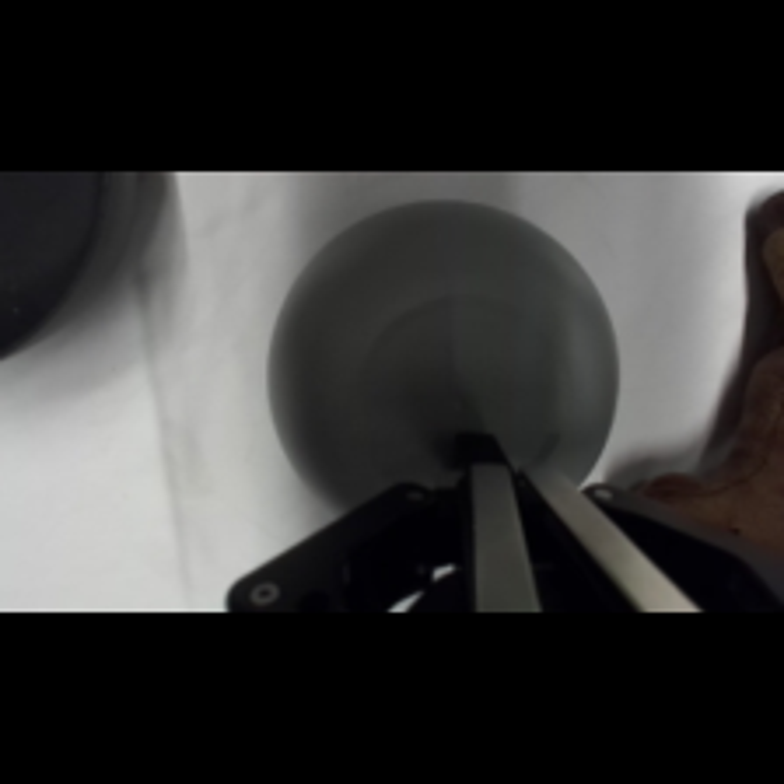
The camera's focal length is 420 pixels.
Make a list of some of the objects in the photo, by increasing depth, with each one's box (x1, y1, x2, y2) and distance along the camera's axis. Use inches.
gray bowl: [270, 203, 620, 508]; 6.2 in
black round pan: [0, 172, 130, 357]; 7.9 in

